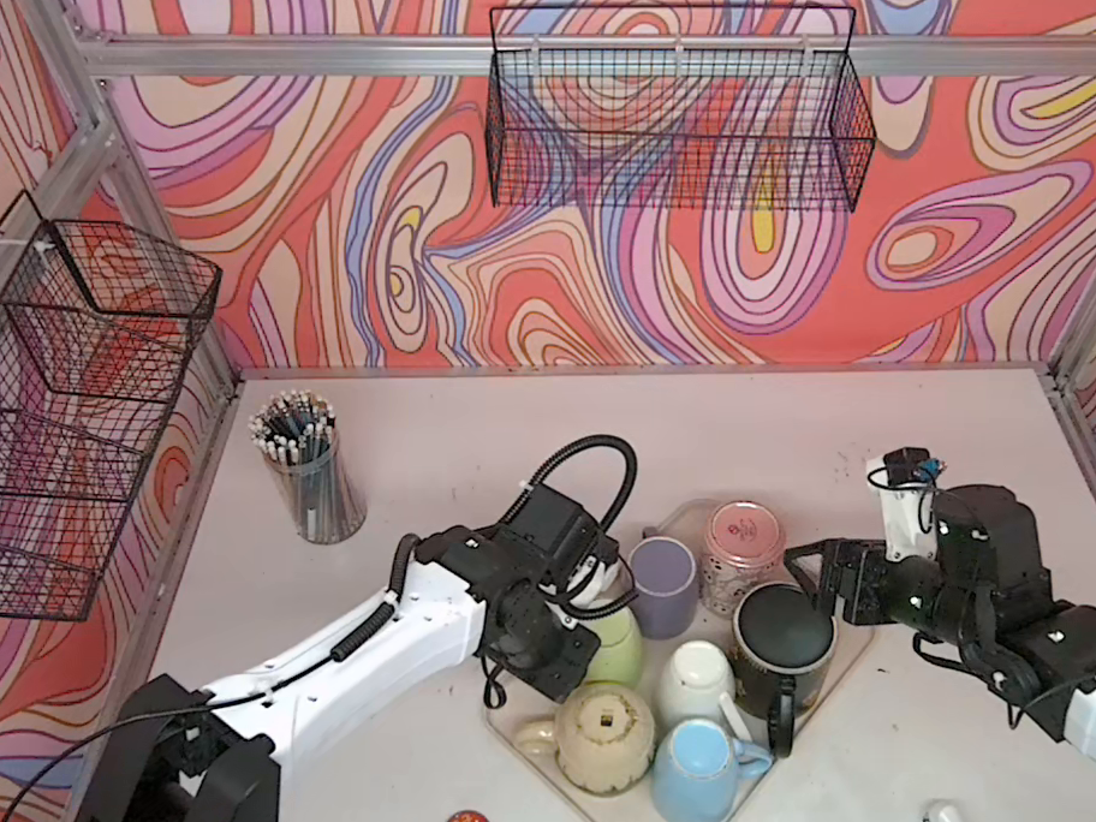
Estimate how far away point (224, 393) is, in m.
1.250
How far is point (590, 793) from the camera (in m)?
0.836
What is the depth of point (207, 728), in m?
0.464
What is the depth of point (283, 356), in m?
1.248
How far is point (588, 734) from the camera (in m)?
0.812
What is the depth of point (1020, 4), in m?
0.905
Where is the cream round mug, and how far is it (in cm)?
(607, 737), 81.1 cm
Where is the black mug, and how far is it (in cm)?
(780, 659), 82.6 cm
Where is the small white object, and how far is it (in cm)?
(942, 820), 81.8 cm
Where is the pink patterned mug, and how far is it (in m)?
(742, 540), 0.919 m
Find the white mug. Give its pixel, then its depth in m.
(696, 680), 0.822 m
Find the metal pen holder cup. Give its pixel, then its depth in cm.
(323, 501), 100.8 cm
